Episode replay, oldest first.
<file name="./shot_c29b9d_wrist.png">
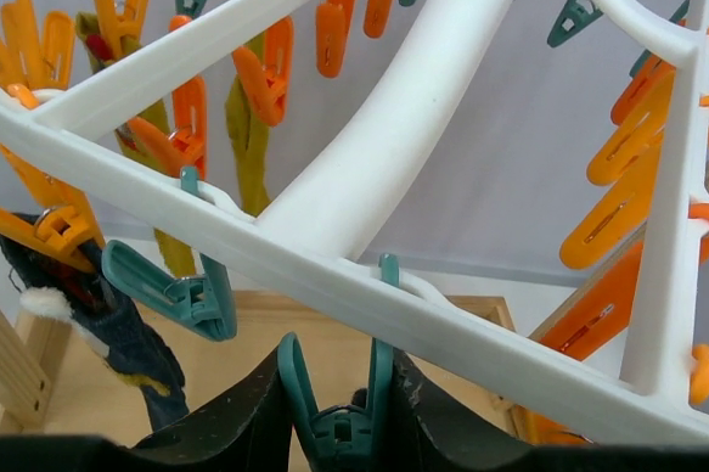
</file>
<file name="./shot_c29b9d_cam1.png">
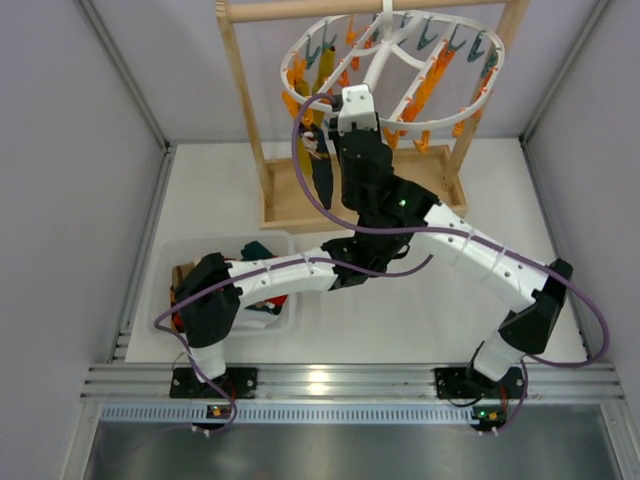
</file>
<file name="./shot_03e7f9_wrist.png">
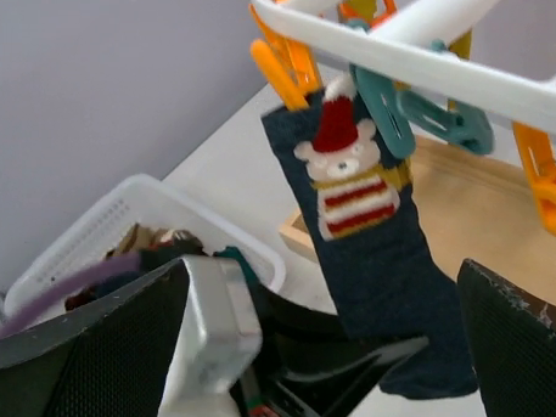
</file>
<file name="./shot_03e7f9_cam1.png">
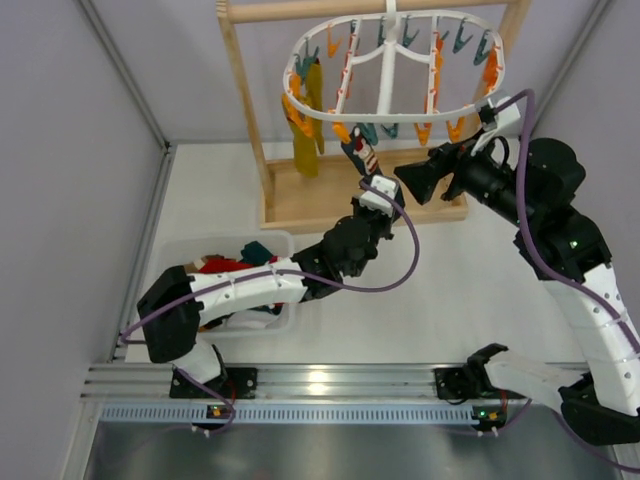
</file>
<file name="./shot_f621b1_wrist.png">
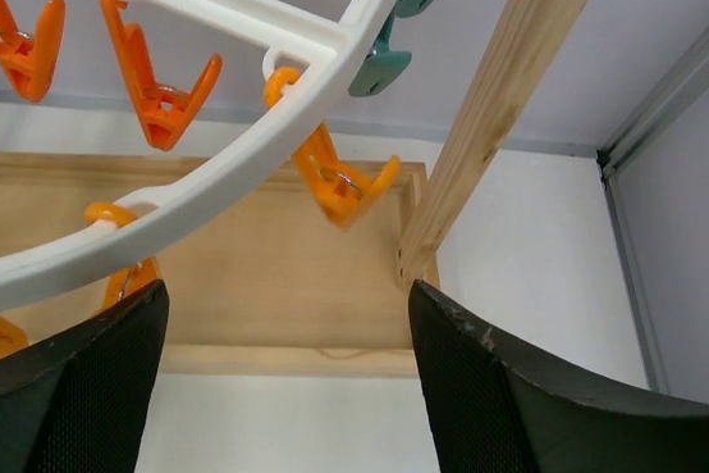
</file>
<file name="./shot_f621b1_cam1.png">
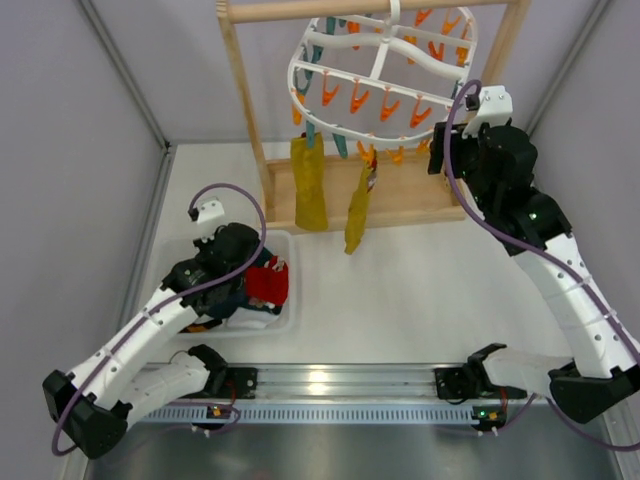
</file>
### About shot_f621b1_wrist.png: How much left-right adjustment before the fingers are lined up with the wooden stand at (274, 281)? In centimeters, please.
Left: 2.3 centimetres.

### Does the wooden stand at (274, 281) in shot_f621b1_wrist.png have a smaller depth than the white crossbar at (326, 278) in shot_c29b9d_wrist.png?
No.

